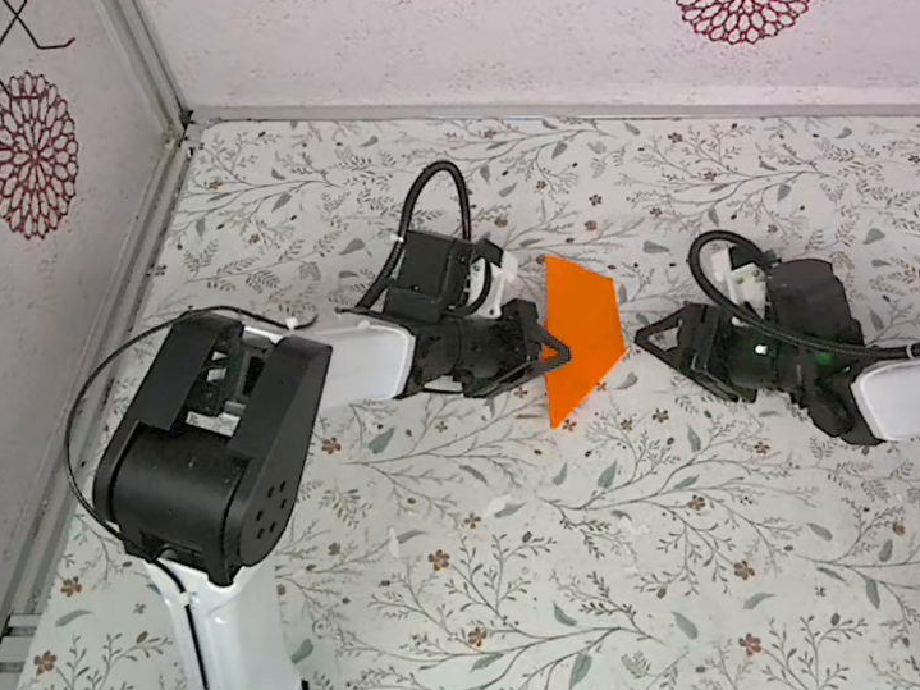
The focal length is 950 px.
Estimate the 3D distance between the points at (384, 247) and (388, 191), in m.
0.088
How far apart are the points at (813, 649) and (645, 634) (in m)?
0.146
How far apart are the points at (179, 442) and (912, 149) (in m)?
0.959
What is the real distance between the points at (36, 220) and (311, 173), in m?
0.306
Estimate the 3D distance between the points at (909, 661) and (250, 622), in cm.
55.5
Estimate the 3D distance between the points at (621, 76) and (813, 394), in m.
0.593
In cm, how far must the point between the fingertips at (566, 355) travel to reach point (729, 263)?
19.2
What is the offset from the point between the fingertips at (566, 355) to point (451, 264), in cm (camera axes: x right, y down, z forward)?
-9.8, -10.2, -14.3
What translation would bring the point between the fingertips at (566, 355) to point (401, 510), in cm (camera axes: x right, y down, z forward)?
-15.5, 13.6, -7.0
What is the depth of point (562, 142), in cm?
121.3
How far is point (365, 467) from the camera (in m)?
0.932
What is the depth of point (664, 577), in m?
0.865
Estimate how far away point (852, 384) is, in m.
0.735
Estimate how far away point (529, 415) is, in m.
0.976
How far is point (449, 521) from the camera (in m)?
0.899
